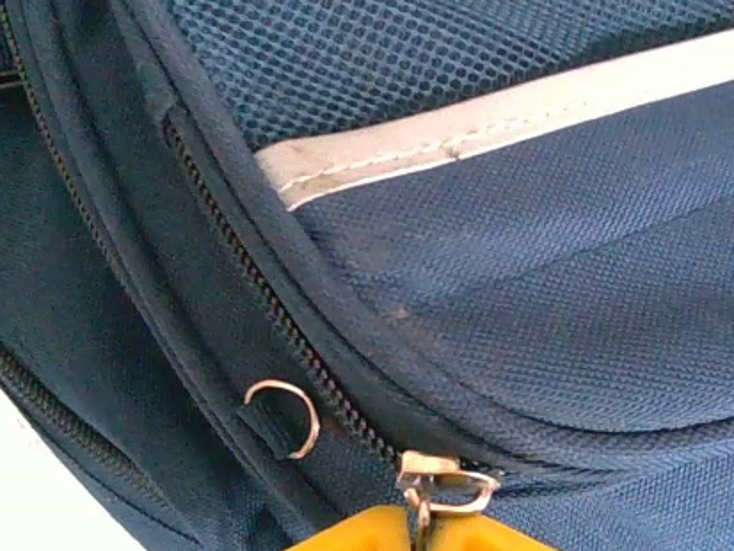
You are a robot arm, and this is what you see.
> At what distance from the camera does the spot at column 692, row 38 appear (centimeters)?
12.2 centimeters
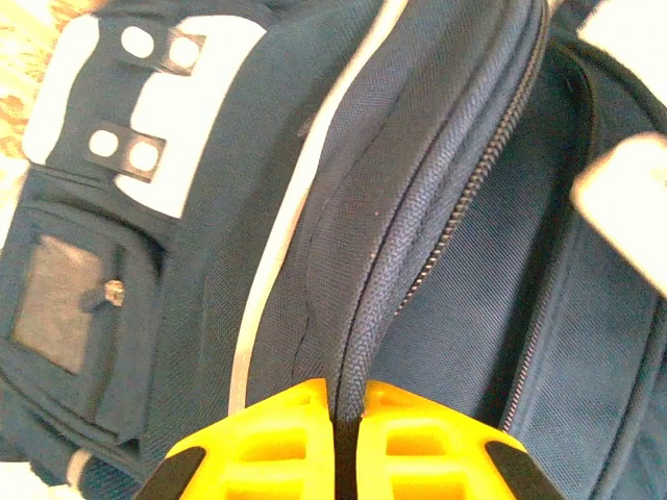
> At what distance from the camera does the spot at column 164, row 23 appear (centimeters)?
24.4 centimeters
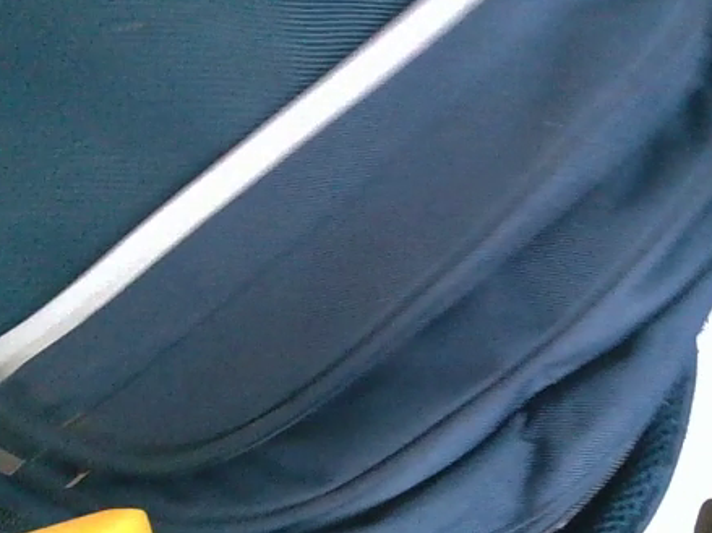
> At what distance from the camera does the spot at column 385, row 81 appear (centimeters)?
17.0 centimeters
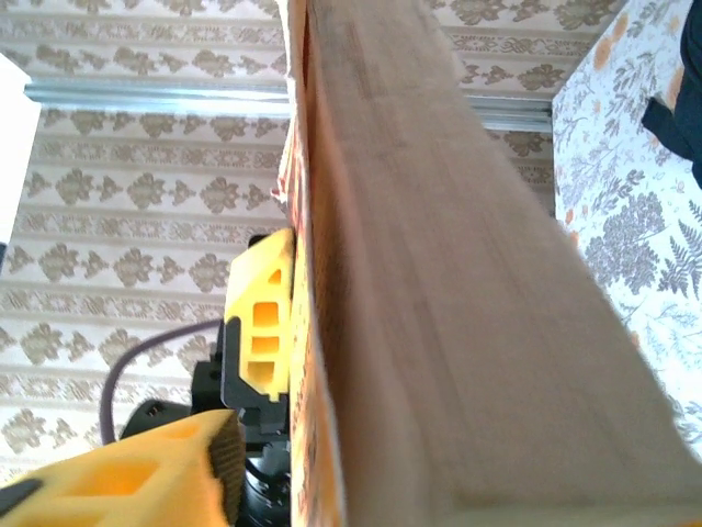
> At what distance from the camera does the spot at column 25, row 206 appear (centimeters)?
77.9 centimeters
